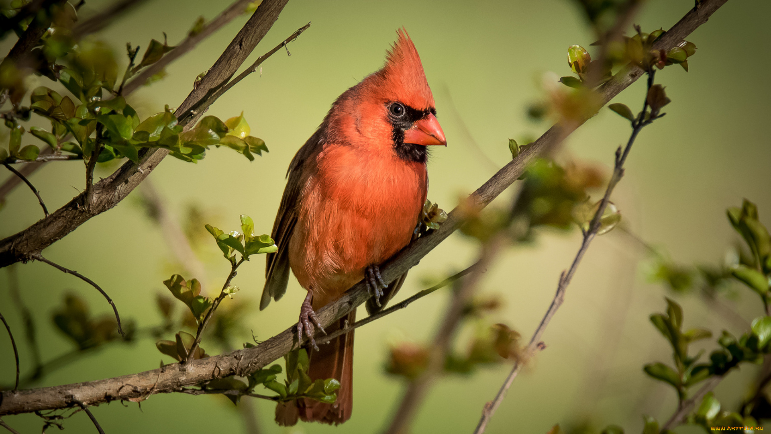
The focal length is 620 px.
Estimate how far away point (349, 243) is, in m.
0.34
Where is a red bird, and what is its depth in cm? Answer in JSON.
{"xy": [352, 208], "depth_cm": 33.7}
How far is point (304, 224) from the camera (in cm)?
35.2
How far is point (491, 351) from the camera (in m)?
0.23
